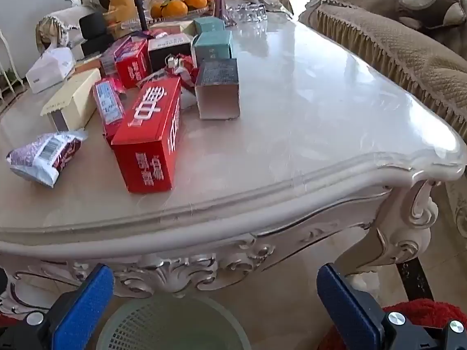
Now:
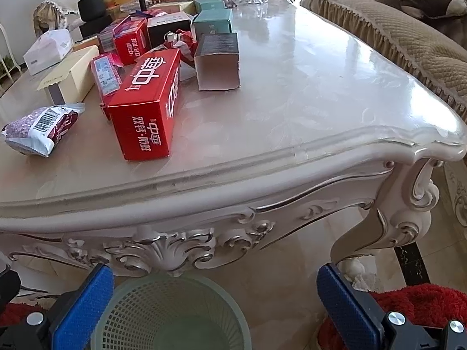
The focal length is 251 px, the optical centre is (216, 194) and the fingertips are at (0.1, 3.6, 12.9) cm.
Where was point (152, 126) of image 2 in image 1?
[155, 162]
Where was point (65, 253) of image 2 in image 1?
[70, 274]
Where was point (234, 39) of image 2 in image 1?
[234, 67]
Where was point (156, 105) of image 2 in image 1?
[158, 143]
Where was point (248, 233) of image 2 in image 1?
[249, 257]
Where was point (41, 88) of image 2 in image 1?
[44, 113]
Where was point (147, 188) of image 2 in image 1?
[151, 221]
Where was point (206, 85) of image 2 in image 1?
[207, 114]
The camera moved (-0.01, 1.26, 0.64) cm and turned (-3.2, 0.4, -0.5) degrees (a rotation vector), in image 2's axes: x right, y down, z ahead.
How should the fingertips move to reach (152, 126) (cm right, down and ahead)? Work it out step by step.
Same point in image 1: (155, 162)
Lens distortion: too large to triangulate
Estimated depth ≈ 15.0 cm
Right of the camera ≈ -4.0 cm
Down from the camera ≈ -4.3 cm
From the fingertips = (right, down, depth) − fingertips = (-4.0, -4.3, 15.0) − (0.1, 3.6, 12.9) = (-4.1, -7.9, 2.1) cm
Would the fingertips close on that exact spot? no
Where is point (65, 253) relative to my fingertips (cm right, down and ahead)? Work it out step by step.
Same point in image 1: (70, 274)
Lens distortion: too large to triangulate
Estimated depth ≈ 28.5 cm
Right of the camera ≈ -20.1 cm
Down from the camera ≈ 7.8 cm
From the fingertips = (right, down, depth) − fingertips = (-20.1, 7.8, 28.5) − (0.1, 3.6, 12.9) = (-20.2, 4.2, 15.6) cm
Would the fingertips close on that exact spot? no
